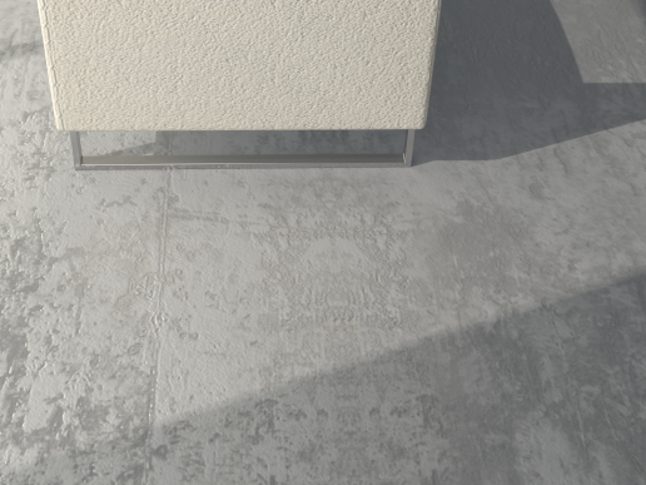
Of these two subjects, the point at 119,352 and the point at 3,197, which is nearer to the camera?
the point at 119,352

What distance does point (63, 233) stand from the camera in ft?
7.83

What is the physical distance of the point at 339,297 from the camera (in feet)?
7.50

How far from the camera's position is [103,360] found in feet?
7.05

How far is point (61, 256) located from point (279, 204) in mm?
481

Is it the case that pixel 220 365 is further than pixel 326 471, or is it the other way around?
pixel 220 365

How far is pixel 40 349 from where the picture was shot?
7.10ft

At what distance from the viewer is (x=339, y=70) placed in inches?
91.0

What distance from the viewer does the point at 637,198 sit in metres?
2.54

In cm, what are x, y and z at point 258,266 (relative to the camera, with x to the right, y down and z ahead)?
(-13, 5, 234)

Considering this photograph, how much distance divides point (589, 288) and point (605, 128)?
56 cm

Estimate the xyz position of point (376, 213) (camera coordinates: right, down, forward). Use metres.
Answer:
(0.12, -0.06, 2.47)

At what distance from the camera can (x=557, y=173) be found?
8.49 ft

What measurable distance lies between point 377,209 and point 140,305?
57 cm

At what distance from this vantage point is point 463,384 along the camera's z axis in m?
2.14

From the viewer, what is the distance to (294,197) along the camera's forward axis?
250cm

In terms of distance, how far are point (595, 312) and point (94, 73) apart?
114 cm

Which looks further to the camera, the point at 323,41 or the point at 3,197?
the point at 3,197

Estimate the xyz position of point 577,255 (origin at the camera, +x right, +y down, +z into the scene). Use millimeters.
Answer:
(552, 27, 2398)

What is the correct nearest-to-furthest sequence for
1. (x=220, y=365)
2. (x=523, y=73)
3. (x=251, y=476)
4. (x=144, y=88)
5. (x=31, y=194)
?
(x=251, y=476) < (x=220, y=365) < (x=144, y=88) < (x=31, y=194) < (x=523, y=73)

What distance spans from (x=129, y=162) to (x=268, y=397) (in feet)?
2.38

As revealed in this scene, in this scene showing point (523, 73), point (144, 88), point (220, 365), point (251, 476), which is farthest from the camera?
point (523, 73)

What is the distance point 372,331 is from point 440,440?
279 millimetres
